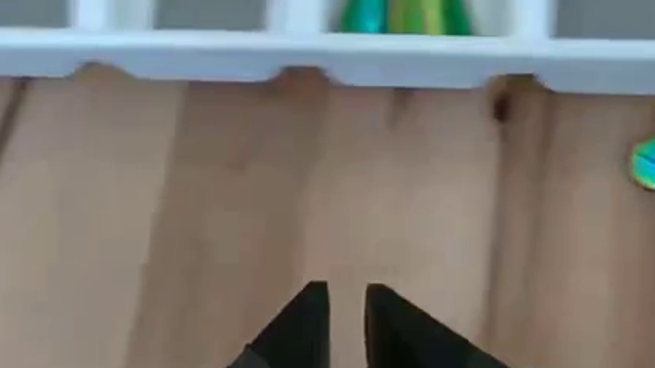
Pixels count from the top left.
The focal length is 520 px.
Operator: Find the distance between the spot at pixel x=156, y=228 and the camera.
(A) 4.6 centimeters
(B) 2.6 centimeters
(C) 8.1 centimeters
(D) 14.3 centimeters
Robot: (D) 14.3 centimeters
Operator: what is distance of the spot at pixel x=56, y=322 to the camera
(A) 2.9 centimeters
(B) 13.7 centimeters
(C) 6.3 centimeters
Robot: (B) 13.7 centimeters
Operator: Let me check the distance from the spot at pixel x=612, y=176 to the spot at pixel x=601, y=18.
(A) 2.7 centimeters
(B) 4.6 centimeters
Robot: (B) 4.6 centimeters
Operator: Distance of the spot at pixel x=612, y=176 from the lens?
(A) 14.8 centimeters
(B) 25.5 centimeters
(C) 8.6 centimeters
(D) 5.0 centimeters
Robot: (A) 14.8 centimeters
